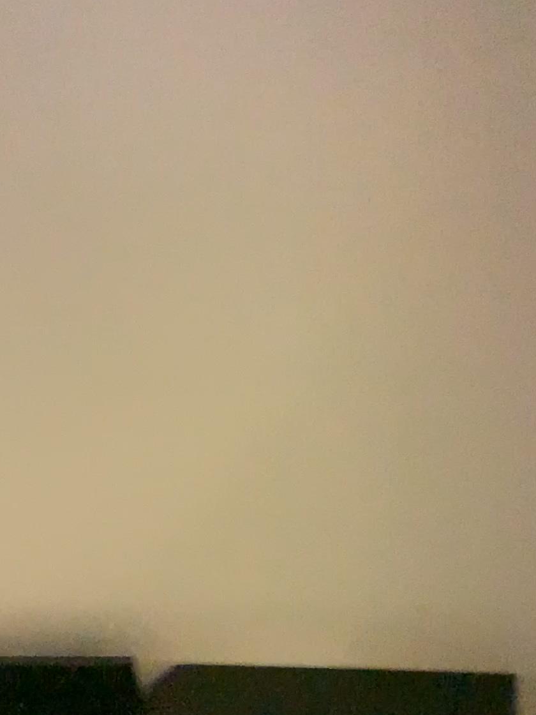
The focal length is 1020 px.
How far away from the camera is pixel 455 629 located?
48.4 inches

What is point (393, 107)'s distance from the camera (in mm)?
1094

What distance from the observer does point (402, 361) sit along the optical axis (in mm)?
1160

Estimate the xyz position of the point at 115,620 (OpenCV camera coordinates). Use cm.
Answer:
(-21, 35, 136)

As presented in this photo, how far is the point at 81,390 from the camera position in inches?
50.6

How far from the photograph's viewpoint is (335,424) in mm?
1202

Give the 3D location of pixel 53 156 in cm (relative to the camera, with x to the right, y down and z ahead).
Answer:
(-25, -23, 121)

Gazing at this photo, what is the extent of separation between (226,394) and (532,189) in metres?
0.42

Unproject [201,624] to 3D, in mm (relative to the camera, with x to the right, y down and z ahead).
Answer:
(-87, 351, 1323)

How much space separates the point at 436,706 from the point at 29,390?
64cm

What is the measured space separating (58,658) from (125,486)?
0.96 feet

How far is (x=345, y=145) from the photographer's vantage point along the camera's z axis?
112cm

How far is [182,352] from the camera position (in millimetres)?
1232

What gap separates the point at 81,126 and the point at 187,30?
16 centimetres

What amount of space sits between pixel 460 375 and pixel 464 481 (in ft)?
0.42

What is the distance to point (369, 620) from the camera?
4.12ft

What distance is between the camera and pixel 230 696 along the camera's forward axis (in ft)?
3.96
